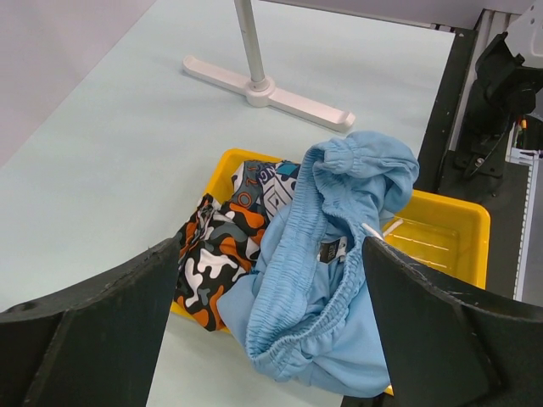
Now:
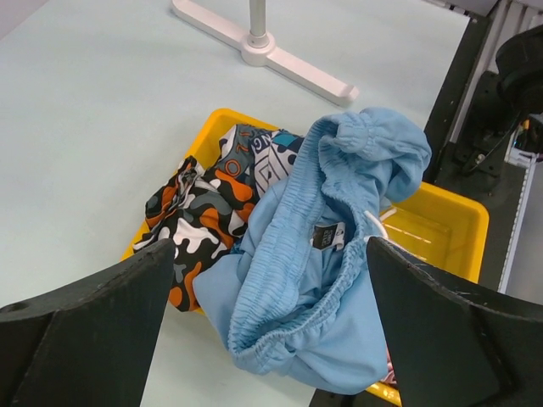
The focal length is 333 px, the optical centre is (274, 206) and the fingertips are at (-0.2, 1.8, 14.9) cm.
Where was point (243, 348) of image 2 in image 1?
[260, 353]
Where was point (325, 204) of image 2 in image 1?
[327, 222]
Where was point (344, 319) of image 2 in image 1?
[354, 324]
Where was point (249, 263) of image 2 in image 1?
[261, 280]
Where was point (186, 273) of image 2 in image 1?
[210, 296]
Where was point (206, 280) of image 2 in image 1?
[227, 299]
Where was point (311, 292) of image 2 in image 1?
[320, 301]
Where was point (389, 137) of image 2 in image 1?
[375, 156]
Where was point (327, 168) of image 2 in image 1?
[324, 189]
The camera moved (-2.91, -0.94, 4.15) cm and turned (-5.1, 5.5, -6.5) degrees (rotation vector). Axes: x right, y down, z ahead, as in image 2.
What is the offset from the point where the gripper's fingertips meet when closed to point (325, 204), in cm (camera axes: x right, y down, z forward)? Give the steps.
Match in image 1: (327, 222)
Lens distortion: small
Without the rotation = (327, 222) rotated by (5.1, -5.5, 6.5) degrees = (294, 196)
Parallax in x = 294 - 325 = -31 px
Pixels from centre = 294 - 274 = 20 px
Depth = (focal length × move right - pixels from centre × move ahead) / parallax = (333 × (-2.91) - 20 × 4.15) / (-31) = (-969.03 - 83) / (-31) = -1052.03 / (-31) = 33.9 cm
Right of the camera = (x - centre x) × depth / focal length = (325 - 274) × 33.9 / 333 = 5.2 cm
Down from the camera = (y - centre y) × depth / focal length = (204 - 206) × 33.9 / 333 = -0.2 cm
Offset = (right, down, depth) - fingertips = (5.2, -0.2, 33.9) - (-0.2, 1.8, 14.9) = (5.4, -2.0, 19.0) cm
Would the fingertips close on that exact spot? no
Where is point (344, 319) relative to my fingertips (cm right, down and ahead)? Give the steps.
Match in image 1: (354, 324)
Lens distortion: small
Without the rotation = (354, 324) rotated by (5.1, -5.5, 6.5) degrees = (308, 296)
Parallax in x = 308 - 344 = -36 px
Pixels from centre = 308 - 274 = 34 px
Depth = (focal length × move right - pixels from centre × move ahead) / parallax = (333 × (-2.91) - 34 × 4.15) / (-36) = (-969.03 - 141.1) / (-36) = -1110.13 / (-36) = 30.8 cm
Right of the camera = (x - centre x) × depth / focal length = (344 - 274) × 30.8 / 333 = 6.5 cm
Down from the camera = (y - centre y) × depth / focal length = (319 - 206) × 30.8 / 333 = 10.5 cm
Offset = (right, down, depth) - fingertips = (6.5, 10.5, 30.8) - (-0.2, 1.8, 14.9) = (6.7, 8.7, 15.9) cm
Would the fingertips close on that exact spot? no
